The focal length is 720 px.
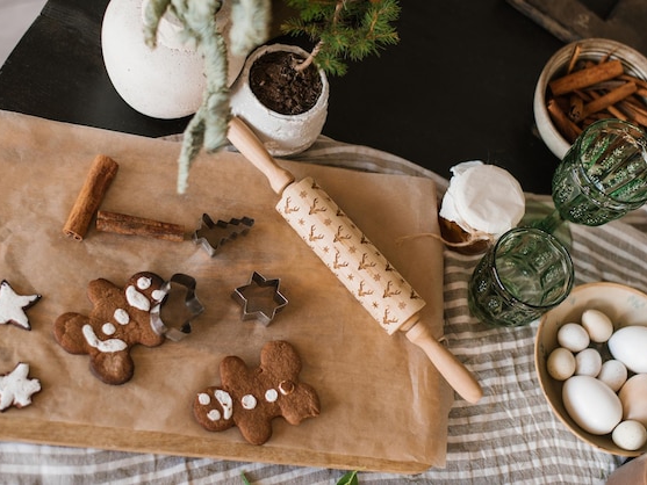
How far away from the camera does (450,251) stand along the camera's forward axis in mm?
1053

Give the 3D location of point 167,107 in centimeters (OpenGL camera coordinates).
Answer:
(-20, 18, -93)

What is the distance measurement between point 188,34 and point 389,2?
0.95ft

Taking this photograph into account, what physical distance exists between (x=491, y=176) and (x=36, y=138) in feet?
1.96

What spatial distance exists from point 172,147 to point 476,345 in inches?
19.8

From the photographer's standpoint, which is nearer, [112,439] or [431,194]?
[112,439]

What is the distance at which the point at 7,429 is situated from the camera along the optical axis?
2.58ft

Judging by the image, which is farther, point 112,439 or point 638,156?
point 638,156

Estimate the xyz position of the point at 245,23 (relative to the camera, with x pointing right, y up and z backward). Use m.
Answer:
(-0.06, 0.18, -0.59)

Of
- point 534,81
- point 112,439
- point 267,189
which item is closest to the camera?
point 112,439

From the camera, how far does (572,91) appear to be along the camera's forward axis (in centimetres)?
109

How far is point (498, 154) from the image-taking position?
1135 mm

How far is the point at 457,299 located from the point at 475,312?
32mm

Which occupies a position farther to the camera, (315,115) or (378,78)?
(378,78)

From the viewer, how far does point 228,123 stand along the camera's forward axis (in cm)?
62

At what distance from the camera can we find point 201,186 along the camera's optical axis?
0.94 m

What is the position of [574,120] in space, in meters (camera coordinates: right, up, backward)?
(0.38, 0.19, -1.10)

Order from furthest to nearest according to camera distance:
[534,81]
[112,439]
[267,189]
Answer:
[534,81]
[267,189]
[112,439]

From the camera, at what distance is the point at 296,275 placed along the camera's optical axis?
0.94m

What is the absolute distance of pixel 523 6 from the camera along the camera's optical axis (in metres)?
1.19

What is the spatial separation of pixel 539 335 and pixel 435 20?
21.4 inches

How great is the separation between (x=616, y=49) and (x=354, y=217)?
487mm

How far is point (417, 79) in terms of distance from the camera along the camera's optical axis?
3.75 feet
